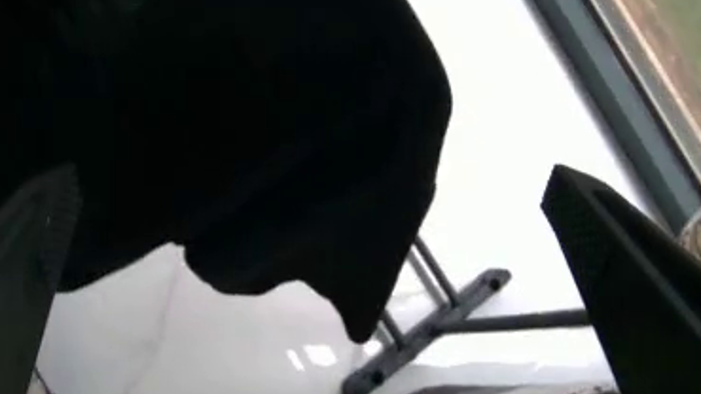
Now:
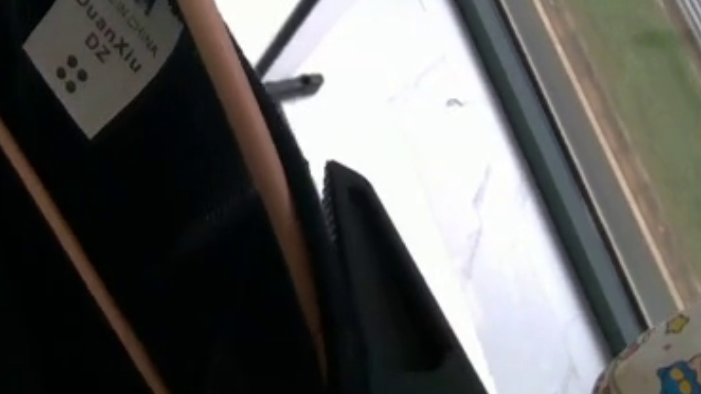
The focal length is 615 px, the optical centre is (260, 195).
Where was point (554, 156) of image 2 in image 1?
[574, 5]
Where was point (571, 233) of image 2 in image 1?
[601, 87]
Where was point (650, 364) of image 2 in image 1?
out of view
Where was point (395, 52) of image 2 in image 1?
out of view
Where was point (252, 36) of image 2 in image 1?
out of view
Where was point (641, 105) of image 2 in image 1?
out of view
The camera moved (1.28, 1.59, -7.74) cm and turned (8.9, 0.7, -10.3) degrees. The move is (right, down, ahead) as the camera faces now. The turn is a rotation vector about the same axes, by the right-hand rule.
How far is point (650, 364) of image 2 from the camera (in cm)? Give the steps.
Same point in image 1: out of view, so can't triangulate
Depth by eye ≈ 57.1 cm
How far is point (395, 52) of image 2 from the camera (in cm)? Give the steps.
Same point in image 1: out of view, so can't triangulate
Depth by eye ≈ 141.0 cm
